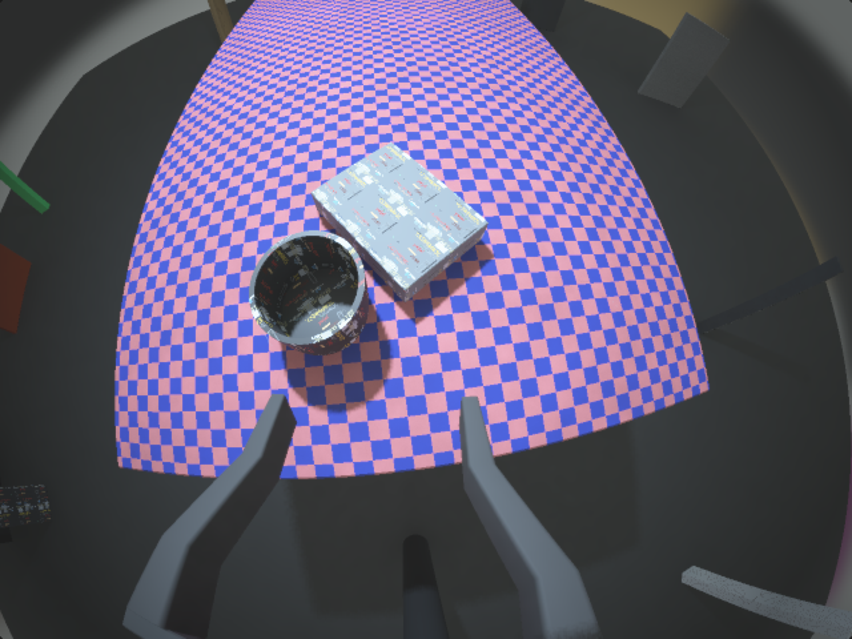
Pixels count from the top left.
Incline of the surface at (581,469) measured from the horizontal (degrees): 0
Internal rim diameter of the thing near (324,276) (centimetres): 9
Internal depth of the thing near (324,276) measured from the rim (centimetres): 6
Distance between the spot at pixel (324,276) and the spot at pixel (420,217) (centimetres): 11
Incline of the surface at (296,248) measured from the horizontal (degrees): 89
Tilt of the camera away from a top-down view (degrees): 17
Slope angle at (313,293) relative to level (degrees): 0
